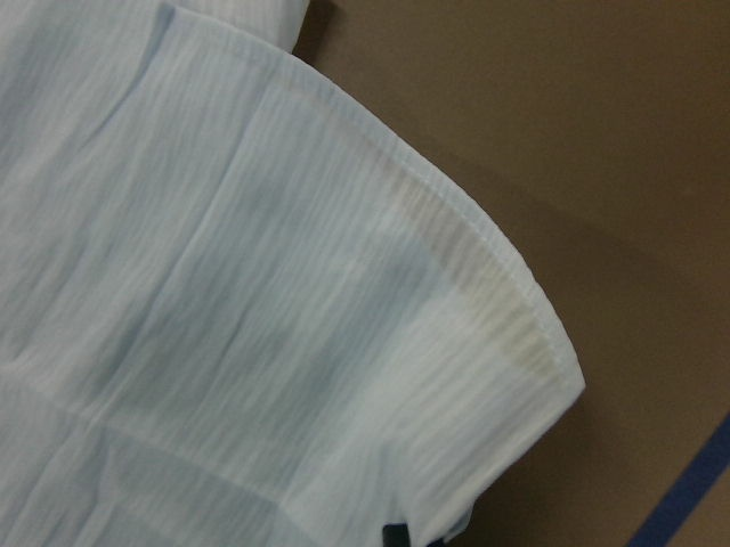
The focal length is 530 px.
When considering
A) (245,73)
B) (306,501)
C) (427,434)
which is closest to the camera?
(427,434)

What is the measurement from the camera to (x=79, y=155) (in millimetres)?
212

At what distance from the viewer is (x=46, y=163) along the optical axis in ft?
0.702

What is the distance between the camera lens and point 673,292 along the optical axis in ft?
0.588

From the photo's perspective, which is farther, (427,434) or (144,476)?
(144,476)

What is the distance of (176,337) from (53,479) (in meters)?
0.074

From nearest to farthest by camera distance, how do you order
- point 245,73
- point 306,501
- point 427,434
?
point 427,434
point 306,501
point 245,73

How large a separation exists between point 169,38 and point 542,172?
15.5 centimetres

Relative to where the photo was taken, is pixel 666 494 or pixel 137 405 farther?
pixel 137 405

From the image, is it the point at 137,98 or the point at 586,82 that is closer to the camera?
the point at 586,82

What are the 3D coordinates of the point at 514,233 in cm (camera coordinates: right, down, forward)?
(5.3, -1.4, 18.8)

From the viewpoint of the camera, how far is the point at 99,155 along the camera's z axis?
21.1 cm

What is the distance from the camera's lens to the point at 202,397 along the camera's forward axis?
0.644ft

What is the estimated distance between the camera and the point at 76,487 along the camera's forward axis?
201 millimetres

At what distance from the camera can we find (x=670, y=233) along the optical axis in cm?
18.1

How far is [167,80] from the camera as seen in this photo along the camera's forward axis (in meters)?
0.210

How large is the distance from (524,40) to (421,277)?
9.5 cm

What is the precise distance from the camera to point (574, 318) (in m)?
0.183

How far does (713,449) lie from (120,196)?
9.14 inches

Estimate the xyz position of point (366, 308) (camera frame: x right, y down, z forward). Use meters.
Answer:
(0.000, 0.013, 0.189)

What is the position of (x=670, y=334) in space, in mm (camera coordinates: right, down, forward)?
(103, 21, 178)

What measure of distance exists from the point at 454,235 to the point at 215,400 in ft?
0.349

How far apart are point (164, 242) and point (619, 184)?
6.63 inches
